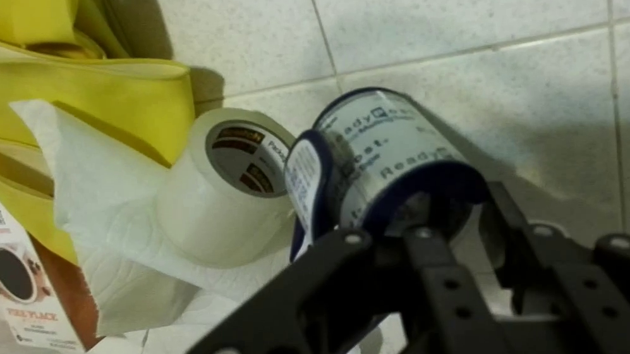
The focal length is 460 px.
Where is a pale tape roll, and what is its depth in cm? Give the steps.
Location: (224, 205)
Endpoints: (224, 108), (225, 267)
Size in the image = sqrt((225 - 224)^2 + (267 - 108)^2) = 159 px
True size: about 7.0 cm
Distance = focal length * true size / size in the image = 460 * 7.0 / 159 = 20.3 cm
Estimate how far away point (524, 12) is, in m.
0.167
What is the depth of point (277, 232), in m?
0.203
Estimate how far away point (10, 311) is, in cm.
35.8
